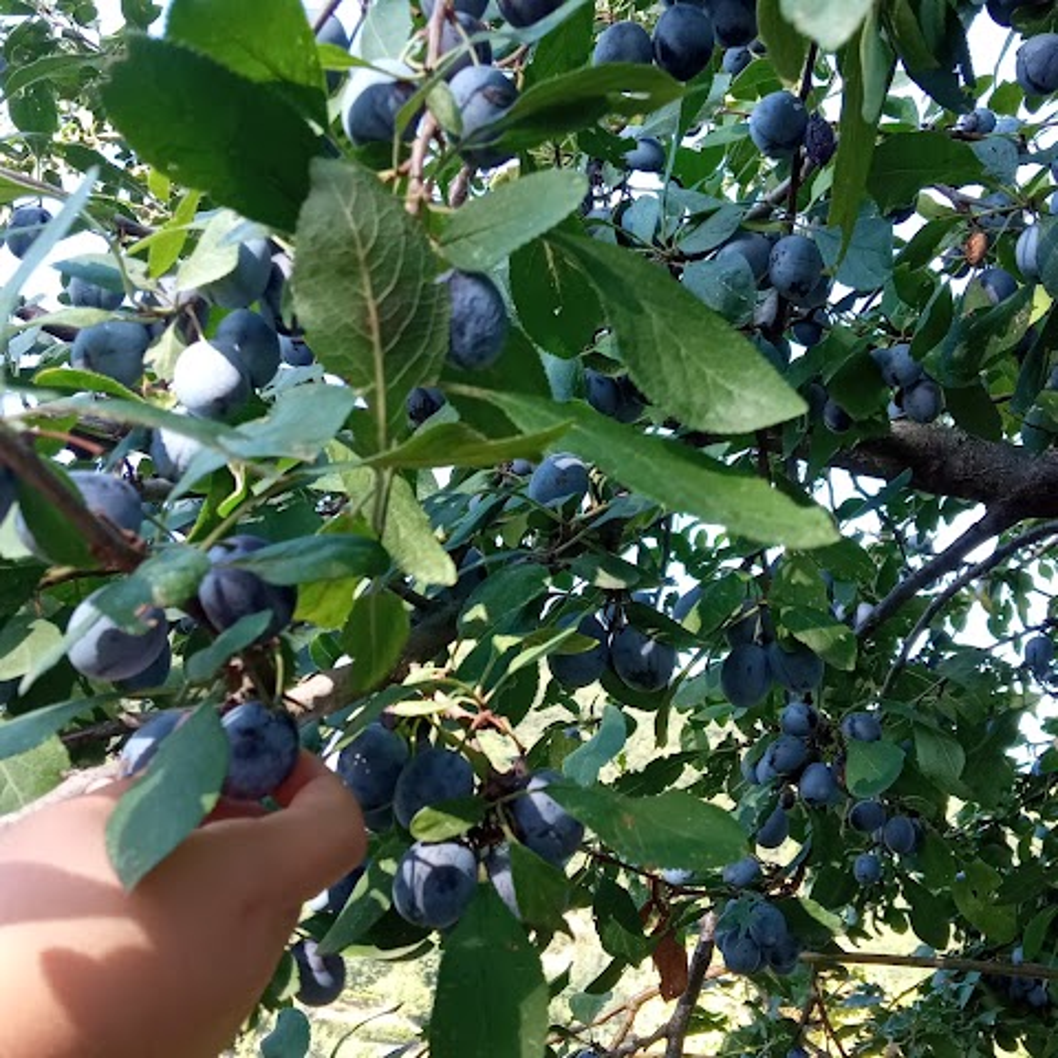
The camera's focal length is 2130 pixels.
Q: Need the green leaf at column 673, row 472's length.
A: Best guess, 8.9 centimetres.
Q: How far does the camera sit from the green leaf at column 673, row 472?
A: Depth: 48.4 centimetres.
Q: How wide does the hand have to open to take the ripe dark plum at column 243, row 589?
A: 2.5 centimetres
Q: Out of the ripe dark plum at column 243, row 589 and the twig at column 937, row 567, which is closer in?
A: The ripe dark plum is closer to the camera.
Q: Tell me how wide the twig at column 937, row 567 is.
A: Just about 1.0 centimetres.
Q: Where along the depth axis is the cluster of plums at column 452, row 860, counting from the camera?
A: The depth is 63.8 centimetres.
